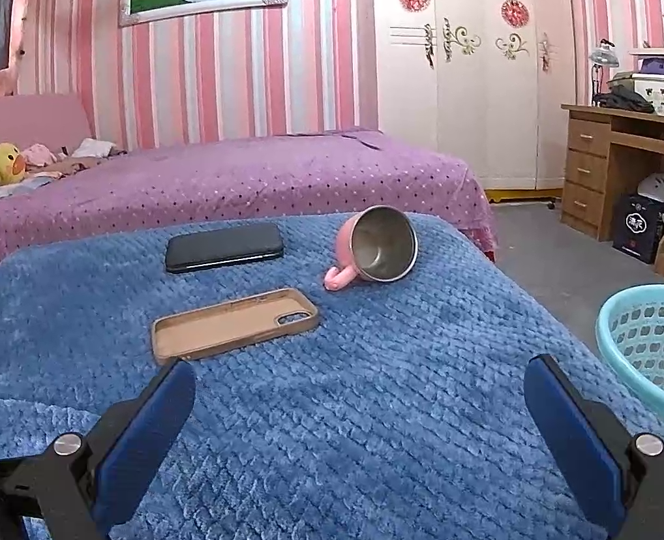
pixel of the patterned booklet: Patterned booklet not found.
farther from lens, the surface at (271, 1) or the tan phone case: The surface at (271, 1).
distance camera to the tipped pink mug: 0.462 m.
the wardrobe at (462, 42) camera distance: 2.241 m.
